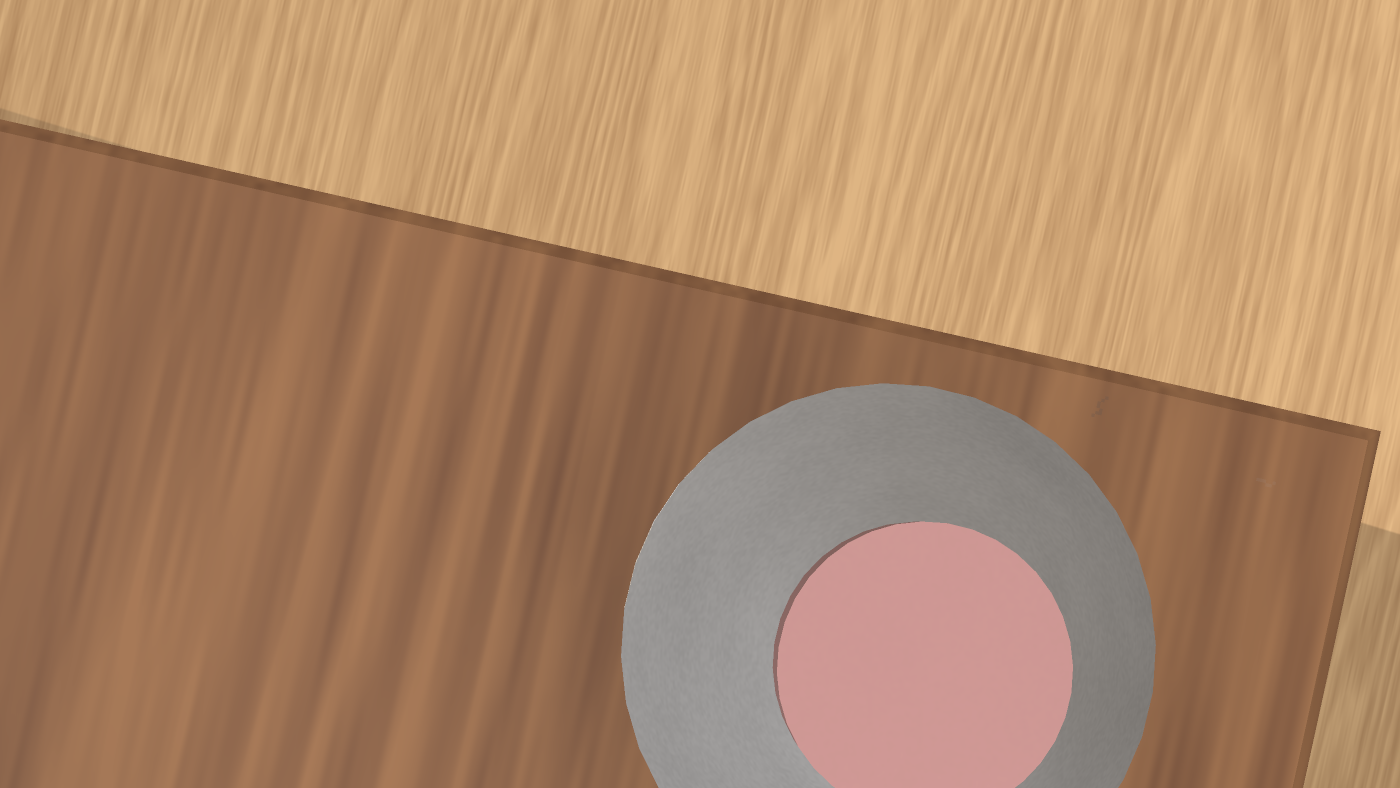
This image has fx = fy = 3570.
Question: Which is further off, the bottle at 888,606 or pixel 149,135?
Answer: The more distant is pixel 149,135.

Question: How far into the scene is pixel 176,518, counting from the camera?
Answer: It's about 54.6 cm away.

Question: Depth ordering question: pixel 900,373 in front of pixel 678,751 relative to the camera?
Answer: no

Question: How much distance separates the camera from pixel 113,120?
Answer: Around 132.5 cm.

Question: If I'm looking through this camera, how far away is pixel 944,380?
Answer: Close to 54.9 cm.

Question: Work out how far pixel 626,559 is from the camera's viewpoint.
Answer: Roughly 54.7 cm.

Question: How much distance lies between the bottle at 888,606 and pixel 900,373, point to point?
Answer: roughly 18.9 cm

Question: How distant is pixel 176,518 from pixel 149,135?
Answer: Best guess: 79.7 cm.

